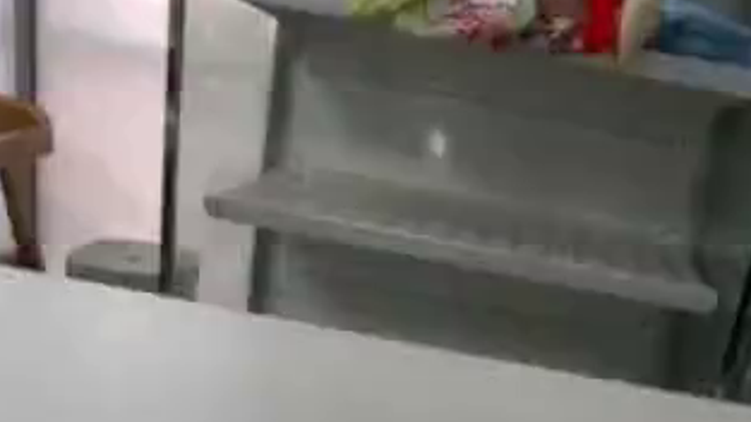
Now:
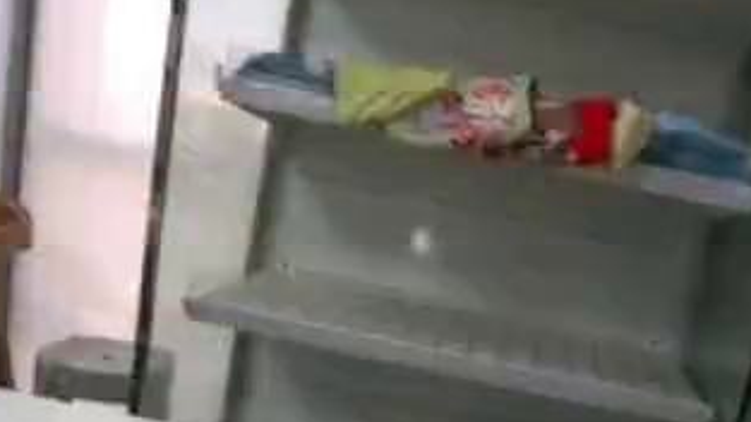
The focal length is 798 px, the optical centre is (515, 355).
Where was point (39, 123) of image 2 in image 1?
[50, 25]
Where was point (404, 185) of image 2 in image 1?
[414, 79]
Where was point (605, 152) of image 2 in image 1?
[612, 39]
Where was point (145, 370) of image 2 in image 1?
[171, 270]
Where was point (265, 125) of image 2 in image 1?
[274, 21]
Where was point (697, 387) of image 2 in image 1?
[703, 273]
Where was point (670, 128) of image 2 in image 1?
[677, 13]
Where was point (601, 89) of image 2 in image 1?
out of view
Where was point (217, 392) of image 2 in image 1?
[241, 287]
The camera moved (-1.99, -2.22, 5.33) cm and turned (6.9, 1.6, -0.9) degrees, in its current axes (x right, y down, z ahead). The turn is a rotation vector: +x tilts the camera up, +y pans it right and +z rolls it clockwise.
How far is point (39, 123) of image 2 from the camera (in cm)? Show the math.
Same point in image 1: (50, 25)
Lens distortion: small
Without the rotation = (50, 25) rotated by (-6.9, -1.6, 0.9) degrees = (44, 121)
Disparity in x = 44 - 39 = 5 px, too small to triangulate
Depth by eye ≈ 187.0 cm
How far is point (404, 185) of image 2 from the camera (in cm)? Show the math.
Same point in image 1: (414, 79)
Lens distortion: small
Without the rotation = (414, 79) rotated by (-6.9, -1.6, 0.9) degrees = (398, 180)
Disparity in x = 398 - 404 = -6 px, too small to triangulate
Depth by eye ≈ 162.7 cm
